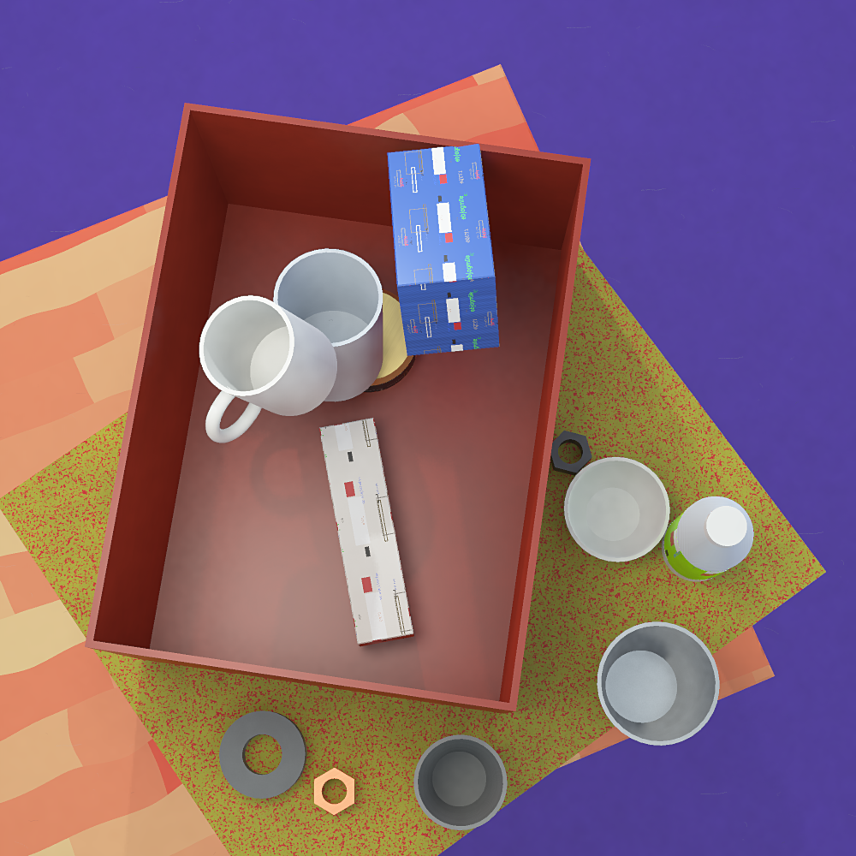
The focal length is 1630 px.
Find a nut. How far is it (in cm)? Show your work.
Pixel: (576, 441)
Opposite edges: (566, 472), (576, 433)
Span in the image = √((576 - 566)² + (472 - 433)²) = 40 px
Actual span ≈ 3.4 cm
Depth = focal length · actual span / span in the image = 1630 · 3.4 / 40 = 138.6 cm
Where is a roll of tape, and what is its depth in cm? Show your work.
Pixel: (240, 766)
Opposite edges: (231, 785), (294, 723)
Span in the image = √((294 - 231)² + (785 - 723)²) = 88 px
Actual span ≈ 7.0 cm
Depth = focal length · actual span / span in the image = 1630 · 7.0 / 88 = 129.7 cm
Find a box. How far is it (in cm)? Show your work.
Pixel: (442, 250)
Opposite edges: (432, 148), (452, 350)
Span in the image = √((452 - 432)² + (350 - 148)²) = 203 px
Actual span ≈ 14.8 cm
Depth = focal length · actual span / span in the image = 1630 · 14.8 / 203 = 118.8 cm
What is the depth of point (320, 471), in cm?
136.1
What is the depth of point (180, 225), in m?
1.214
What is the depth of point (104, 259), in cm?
139.9
